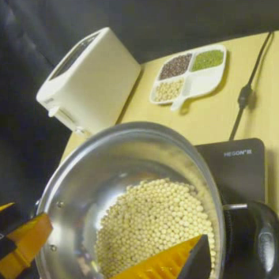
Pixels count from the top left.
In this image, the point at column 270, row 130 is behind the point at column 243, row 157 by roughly 6.4 cm.
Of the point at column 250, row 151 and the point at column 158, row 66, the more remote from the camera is the point at column 158, row 66.
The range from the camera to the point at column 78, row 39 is 54.7 cm.
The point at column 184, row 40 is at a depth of 56.1 cm.
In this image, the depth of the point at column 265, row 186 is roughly 23.2 cm.
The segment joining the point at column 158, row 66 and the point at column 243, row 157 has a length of 39.9 cm.
